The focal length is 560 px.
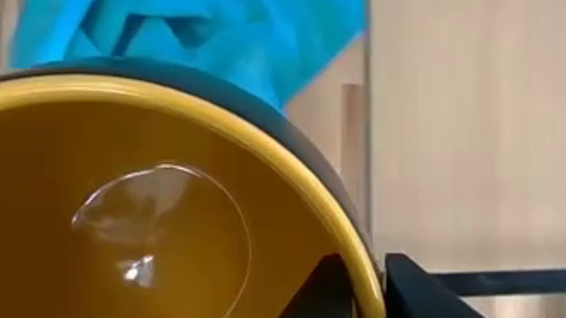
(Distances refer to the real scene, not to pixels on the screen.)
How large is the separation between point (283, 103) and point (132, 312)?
0.884ft

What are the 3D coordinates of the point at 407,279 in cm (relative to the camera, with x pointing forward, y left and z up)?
(9.1, -2.1, -2.0)

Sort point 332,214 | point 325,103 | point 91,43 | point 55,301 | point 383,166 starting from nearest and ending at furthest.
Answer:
1. point 332,214
2. point 55,301
3. point 383,166
4. point 91,43
5. point 325,103

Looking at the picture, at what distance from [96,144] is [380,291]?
7.8 centimetres

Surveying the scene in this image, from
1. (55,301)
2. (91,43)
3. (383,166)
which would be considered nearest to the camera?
(55,301)

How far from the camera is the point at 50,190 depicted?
0.441ft

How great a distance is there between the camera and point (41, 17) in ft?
1.231

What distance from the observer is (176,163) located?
0.472 feet

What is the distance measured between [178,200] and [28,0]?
0.296 meters

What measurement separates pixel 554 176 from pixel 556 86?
0.148 feet

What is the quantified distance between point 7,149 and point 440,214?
19.7 cm

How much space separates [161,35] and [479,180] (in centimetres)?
22.6

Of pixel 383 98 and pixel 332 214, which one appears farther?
pixel 383 98

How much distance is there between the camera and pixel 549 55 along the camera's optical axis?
0.270m

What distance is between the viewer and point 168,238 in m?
0.147

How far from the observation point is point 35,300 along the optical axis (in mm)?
137

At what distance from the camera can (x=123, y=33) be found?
38.1cm

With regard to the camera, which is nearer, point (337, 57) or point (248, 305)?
point (248, 305)

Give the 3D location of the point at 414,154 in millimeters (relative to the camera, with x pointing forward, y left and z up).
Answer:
(262, -63, 2)

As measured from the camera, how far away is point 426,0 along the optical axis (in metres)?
0.266

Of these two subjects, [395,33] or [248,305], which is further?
[395,33]

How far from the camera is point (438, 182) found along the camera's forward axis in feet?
0.860

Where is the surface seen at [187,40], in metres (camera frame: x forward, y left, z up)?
(0.381, 0.063, 0.079)
